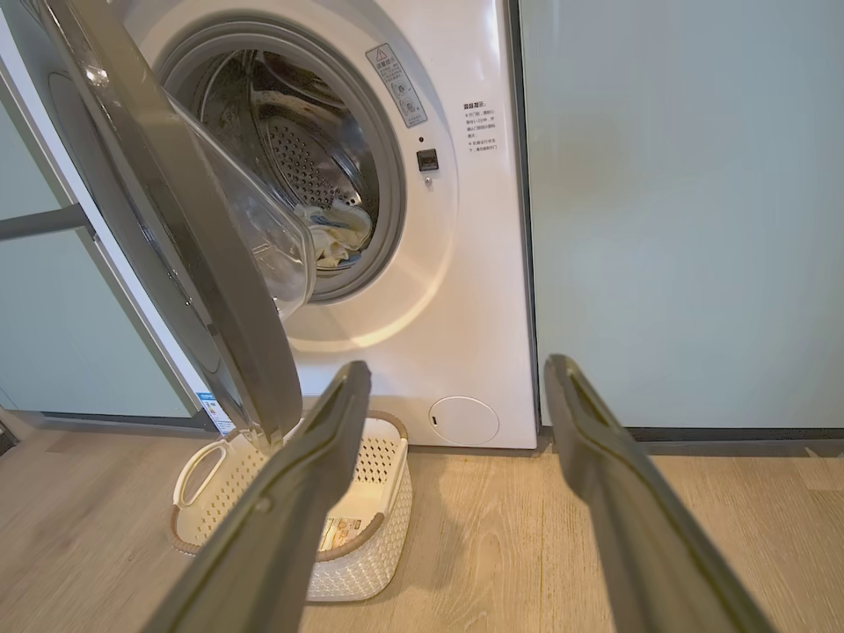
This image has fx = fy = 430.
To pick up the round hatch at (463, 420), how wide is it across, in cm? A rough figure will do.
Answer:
11
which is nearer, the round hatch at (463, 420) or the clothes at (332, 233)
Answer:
clothes
